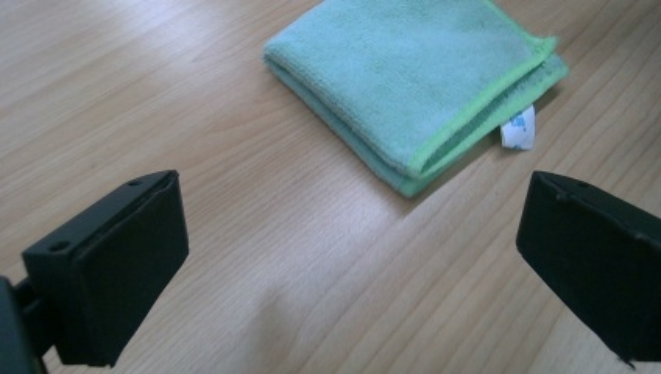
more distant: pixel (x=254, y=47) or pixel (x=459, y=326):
pixel (x=254, y=47)
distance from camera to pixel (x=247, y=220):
16.0 cm
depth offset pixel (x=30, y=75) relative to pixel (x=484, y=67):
3.9 cm
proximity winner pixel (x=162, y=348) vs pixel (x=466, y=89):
pixel (x=162, y=348)
